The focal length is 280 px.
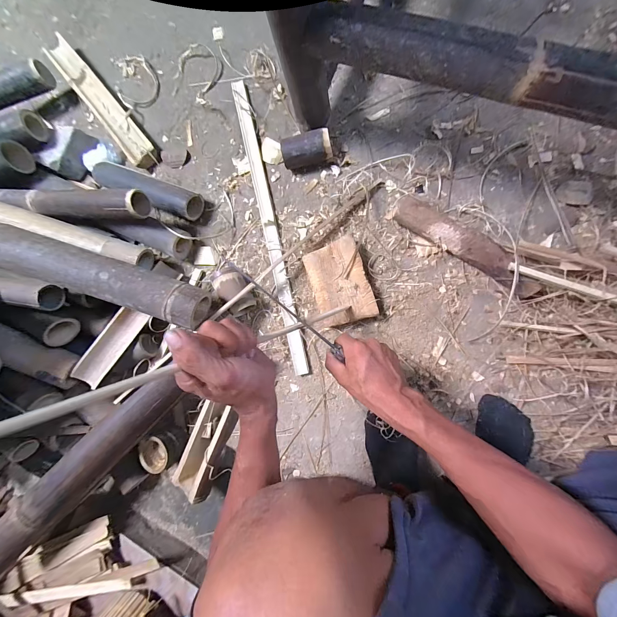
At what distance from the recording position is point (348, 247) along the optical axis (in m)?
0.549

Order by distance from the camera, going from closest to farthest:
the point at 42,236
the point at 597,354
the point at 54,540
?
the point at 597,354 < the point at 42,236 < the point at 54,540

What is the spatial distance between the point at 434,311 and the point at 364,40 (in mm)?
446

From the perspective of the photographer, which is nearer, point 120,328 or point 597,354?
point 597,354

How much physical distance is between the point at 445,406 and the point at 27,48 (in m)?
1.368

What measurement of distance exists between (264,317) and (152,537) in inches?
21.08

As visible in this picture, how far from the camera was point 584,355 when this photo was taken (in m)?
0.487

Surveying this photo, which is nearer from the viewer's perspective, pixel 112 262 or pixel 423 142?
pixel 112 262

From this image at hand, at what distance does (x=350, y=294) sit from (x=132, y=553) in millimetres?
696

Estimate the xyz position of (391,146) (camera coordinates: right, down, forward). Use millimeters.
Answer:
(175, -341, 580)

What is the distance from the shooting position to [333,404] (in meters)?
0.582

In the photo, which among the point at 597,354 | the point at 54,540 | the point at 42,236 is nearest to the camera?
the point at 597,354

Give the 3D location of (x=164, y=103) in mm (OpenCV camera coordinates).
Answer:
(-356, -507, 680)

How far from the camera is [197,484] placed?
541 mm

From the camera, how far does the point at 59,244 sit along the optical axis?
519 millimetres

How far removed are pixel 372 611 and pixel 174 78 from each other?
3.160 ft

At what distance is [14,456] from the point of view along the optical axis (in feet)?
1.935

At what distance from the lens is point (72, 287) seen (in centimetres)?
52.6

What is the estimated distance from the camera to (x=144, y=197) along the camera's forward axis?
0.559 m

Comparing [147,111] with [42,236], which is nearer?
[42,236]

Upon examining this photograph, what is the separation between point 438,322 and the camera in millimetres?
555

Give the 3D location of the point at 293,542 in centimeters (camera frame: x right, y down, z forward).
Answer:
(-0.8, 12.7, 14.9)
